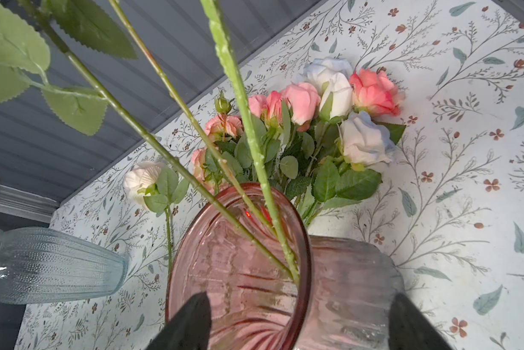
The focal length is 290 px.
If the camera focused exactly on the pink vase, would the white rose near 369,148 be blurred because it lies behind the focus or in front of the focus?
behind the focus
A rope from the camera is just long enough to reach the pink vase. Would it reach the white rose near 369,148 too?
no
